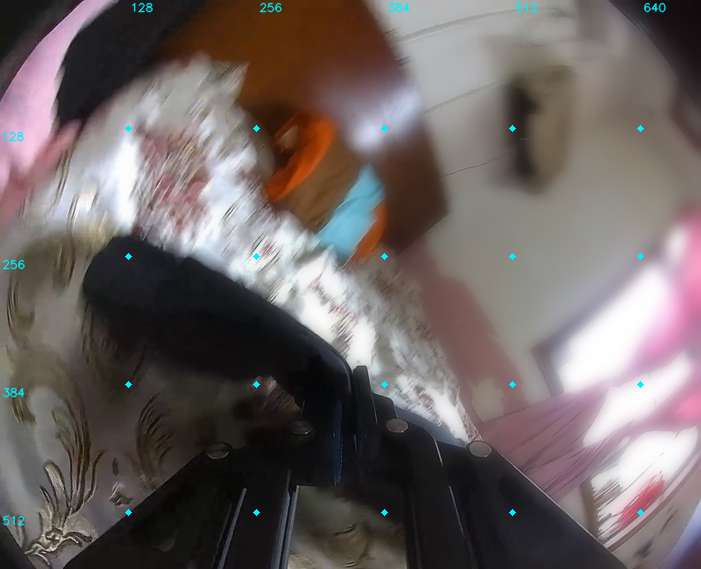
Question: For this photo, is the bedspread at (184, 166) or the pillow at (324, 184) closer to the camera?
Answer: bedspread

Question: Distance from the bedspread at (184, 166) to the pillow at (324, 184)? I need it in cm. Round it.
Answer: 43

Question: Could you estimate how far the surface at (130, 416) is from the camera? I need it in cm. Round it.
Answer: 10

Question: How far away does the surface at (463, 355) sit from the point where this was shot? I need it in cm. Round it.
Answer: 133

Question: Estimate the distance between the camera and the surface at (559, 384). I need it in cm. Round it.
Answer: 105

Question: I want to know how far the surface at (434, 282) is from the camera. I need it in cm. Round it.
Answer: 149

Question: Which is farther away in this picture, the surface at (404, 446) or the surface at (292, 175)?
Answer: surface at (292, 175)

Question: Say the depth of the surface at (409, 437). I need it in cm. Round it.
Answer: 7

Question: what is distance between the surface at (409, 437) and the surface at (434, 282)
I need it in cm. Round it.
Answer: 151

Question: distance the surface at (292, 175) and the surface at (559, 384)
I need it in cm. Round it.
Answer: 152

